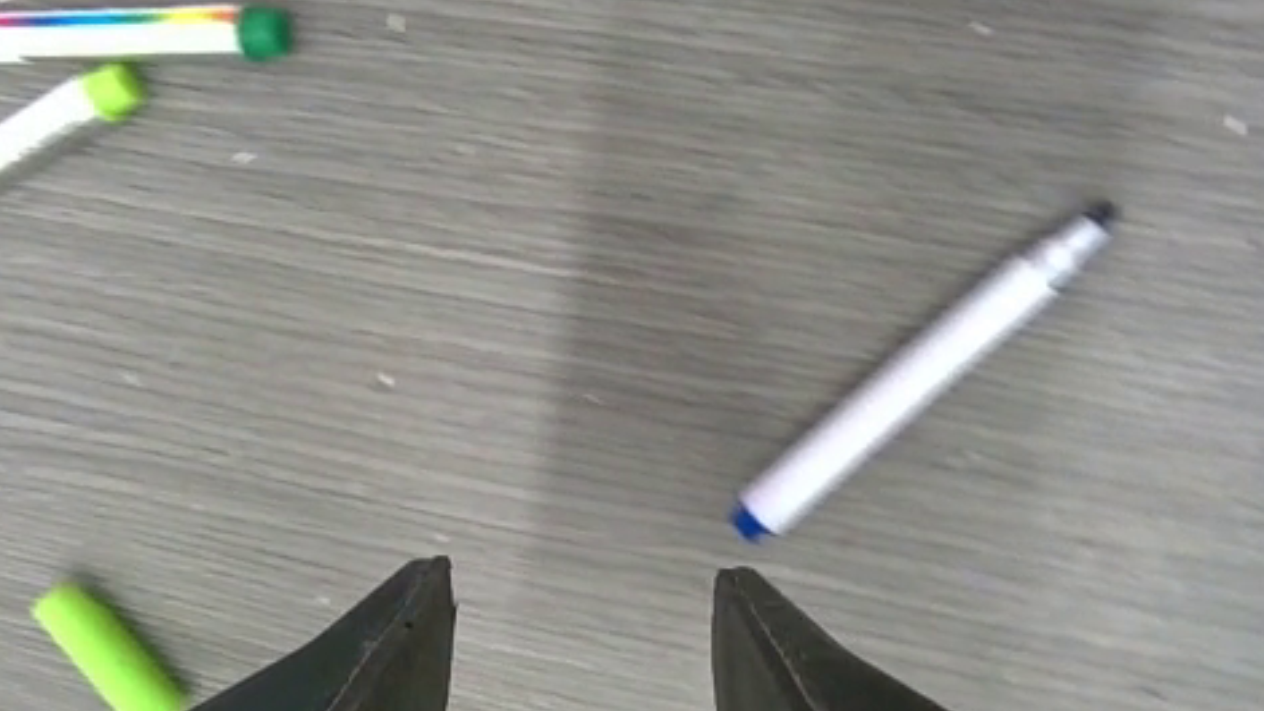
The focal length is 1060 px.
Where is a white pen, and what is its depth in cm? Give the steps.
Pixel: (1023, 285)
Edges: (738, 531), (1113, 207)
Size in pixels = sqrt((1113 - 738)^2 + (531 - 207)^2) = 496 px
Real size: about 8.8 cm
Depth = focal length * real size / size in pixels = 1060 * 8.8 / 496 = 18.8 cm
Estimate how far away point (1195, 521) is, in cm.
19.2
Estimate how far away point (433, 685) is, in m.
0.131
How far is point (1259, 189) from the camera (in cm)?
17.8
